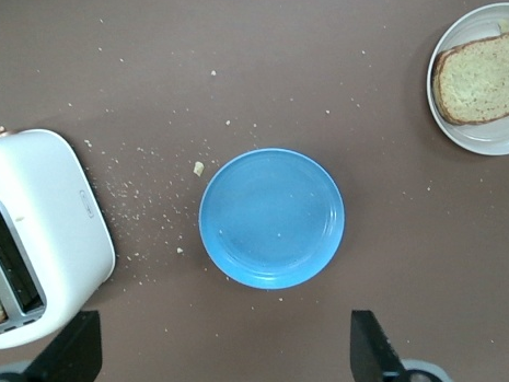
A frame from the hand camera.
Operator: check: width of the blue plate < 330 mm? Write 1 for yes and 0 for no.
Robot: 1
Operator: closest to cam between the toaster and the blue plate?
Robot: The toaster.
